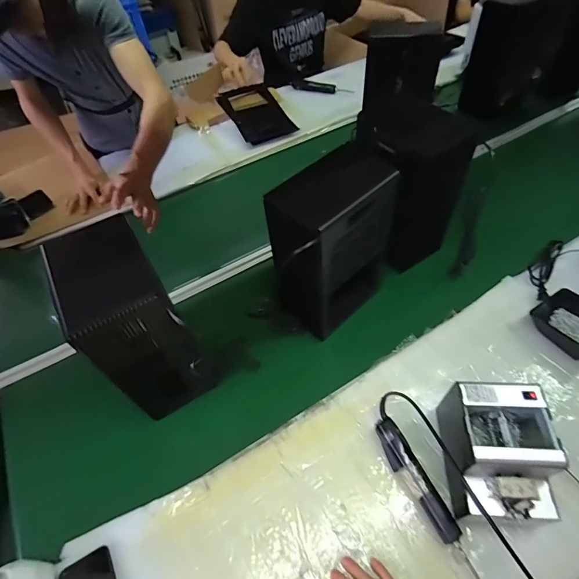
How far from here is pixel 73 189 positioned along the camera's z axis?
1.23 meters

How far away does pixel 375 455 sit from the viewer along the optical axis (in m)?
0.66

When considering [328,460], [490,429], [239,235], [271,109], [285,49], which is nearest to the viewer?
[490,429]

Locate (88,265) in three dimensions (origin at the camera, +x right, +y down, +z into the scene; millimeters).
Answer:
(-406, -49, 736)

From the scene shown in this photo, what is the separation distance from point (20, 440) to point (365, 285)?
0.79m

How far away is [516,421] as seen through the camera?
0.60 m

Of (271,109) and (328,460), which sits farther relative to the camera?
(271,109)

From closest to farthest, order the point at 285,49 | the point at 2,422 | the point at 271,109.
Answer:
the point at 2,422, the point at 271,109, the point at 285,49

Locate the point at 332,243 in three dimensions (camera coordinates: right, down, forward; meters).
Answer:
(0.071, -0.075, 0.602)

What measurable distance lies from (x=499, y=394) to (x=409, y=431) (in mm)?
188

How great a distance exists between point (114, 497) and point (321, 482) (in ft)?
1.25

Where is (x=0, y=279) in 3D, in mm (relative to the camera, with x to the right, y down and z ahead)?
(-828, -27, 1044)

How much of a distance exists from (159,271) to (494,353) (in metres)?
0.84

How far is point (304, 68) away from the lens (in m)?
1.92

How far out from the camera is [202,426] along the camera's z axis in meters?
0.81

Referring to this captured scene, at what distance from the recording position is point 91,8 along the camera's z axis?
0.83 meters

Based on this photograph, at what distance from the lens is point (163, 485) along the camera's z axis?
720mm

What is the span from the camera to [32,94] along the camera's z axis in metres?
1.10

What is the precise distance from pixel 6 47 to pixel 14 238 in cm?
51.2

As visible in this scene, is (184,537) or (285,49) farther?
(285,49)

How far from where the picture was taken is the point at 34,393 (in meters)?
0.76

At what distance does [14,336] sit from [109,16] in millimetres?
820

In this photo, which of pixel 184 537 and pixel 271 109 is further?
pixel 271 109
